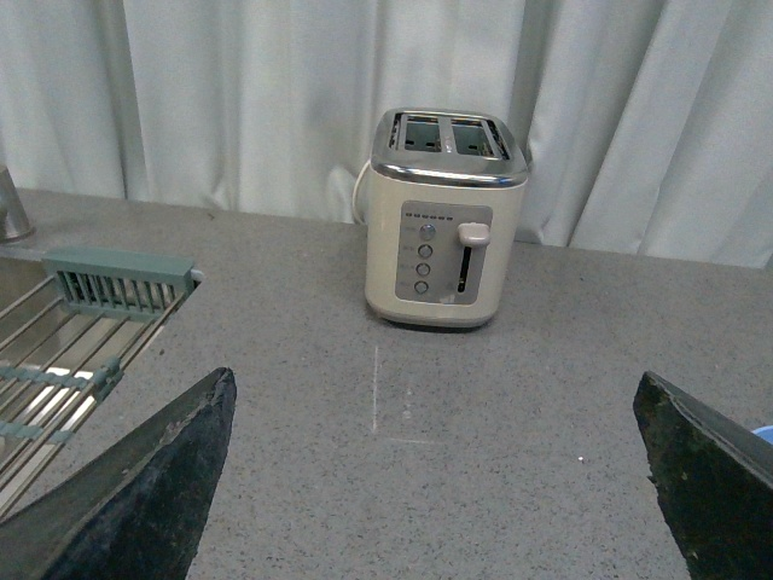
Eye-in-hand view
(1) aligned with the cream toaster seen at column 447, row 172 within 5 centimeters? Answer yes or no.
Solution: No.
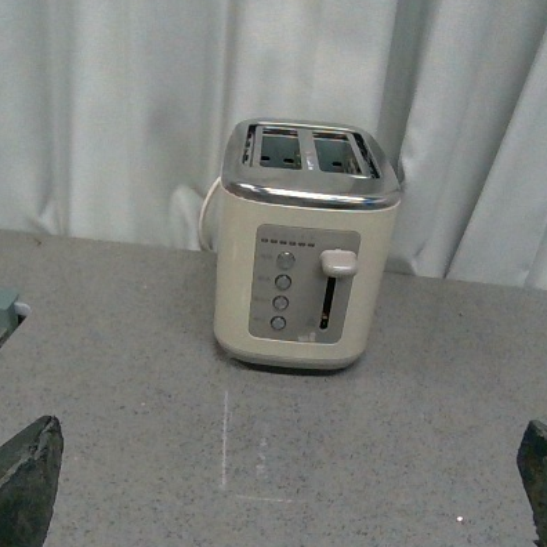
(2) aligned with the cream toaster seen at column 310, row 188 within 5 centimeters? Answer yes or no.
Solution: No.
